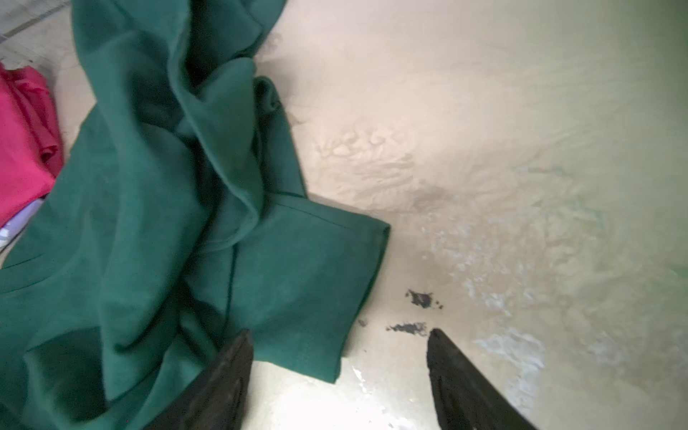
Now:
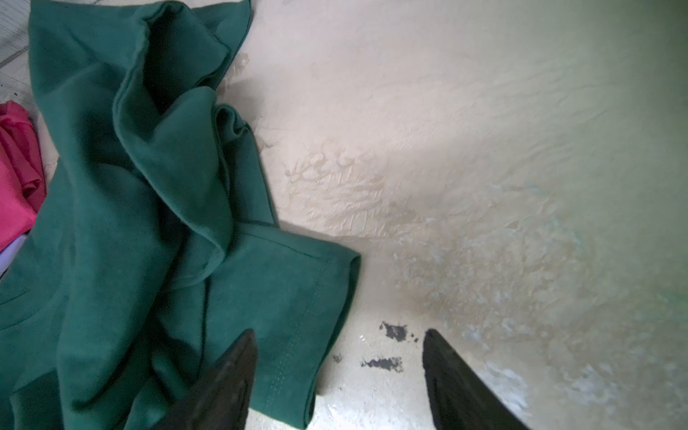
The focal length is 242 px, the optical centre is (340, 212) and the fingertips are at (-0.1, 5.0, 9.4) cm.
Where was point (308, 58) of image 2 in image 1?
[342, 41]
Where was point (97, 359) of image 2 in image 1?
[137, 306]
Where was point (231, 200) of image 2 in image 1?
[263, 171]
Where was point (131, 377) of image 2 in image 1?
[163, 330]
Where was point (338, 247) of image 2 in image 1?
[368, 219]
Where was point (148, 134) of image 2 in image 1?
[199, 95]
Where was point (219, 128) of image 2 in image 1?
[257, 99]
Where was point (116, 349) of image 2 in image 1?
[154, 299]
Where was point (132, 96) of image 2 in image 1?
[184, 57]
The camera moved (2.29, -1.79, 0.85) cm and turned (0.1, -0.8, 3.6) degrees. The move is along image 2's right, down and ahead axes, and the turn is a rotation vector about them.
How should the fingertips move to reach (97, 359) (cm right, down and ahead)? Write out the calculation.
Match in image 1: (137, 306)
Lens distortion: small
Corrected for the turn = (137, 306) rotated by (-0.1, 0.8, -3.6) degrees = (149, 318)
Parallax in x = 149 - 97 = 52 px
Pixels from centre = 149 - 340 = -191 px
Depth = (focal length × move right - pixels from centre × move ahead) / parallax = (242 × 2.29 - (-191) × 0.85) / 52 = (554.18 - (-162.35)) / 52 = 716.53 / 52 = 13.8 cm
Right of the camera ≈ -13.9 cm
Down from the camera ≈ 7.8 cm
Offset = (right, down, depth) - fingertips = (-13.9, 7.8, 13.8) - (-0.1, 5.0, 9.4) = (-13.8, 2.8, 4.4) cm
Between the fingers? no
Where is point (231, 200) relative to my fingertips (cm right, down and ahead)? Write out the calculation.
Match in image 1: (263, 171)
Lens distortion: small
Corrected for the turn = (263, 171) rotated by (-0.1, 0.8, -3.6) degrees = (264, 176)
Parallax in x = 264 - 231 = 33 px
Pixels from centre = 264 - 340 = -76 px
Depth = (focal length × move right - pixels from centre × move ahead) / parallax = (242 × 2.29 - (-76) × 0.85) / 33 = (554.18 - (-64.6)) / 33 = 618.78 / 33 = 18.8 cm
Right of the camera = (x - centre x) × depth / focal length = (231 - 340) × 18.8 / 242 = -8.5 cm
Down from the camera = (y - centre y) × depth / focal length = (200 - 212) × 18.8 / 242 = -0.9 cm
Offset = (right, down, depth) - fingertips = (-8.5, -0.9, 18.8) - (-0.1, 5.0, 9.4) = (-8.4, -5.9, 9.4) cm
Between the fingers? no
